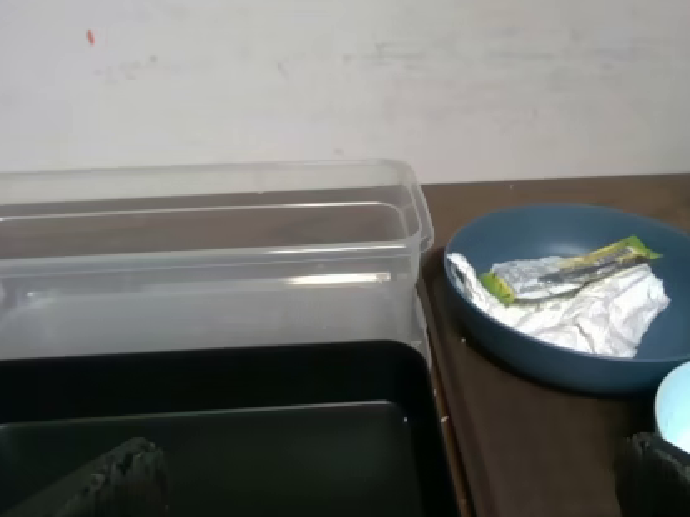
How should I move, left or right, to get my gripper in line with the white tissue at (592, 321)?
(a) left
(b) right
(b)
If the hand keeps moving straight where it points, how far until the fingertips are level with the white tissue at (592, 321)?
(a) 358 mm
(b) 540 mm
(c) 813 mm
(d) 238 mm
(d)
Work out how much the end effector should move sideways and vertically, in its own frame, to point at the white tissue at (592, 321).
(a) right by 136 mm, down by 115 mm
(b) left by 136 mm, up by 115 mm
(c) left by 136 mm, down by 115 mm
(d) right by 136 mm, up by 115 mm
(a)
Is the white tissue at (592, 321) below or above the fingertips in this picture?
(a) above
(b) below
(a)
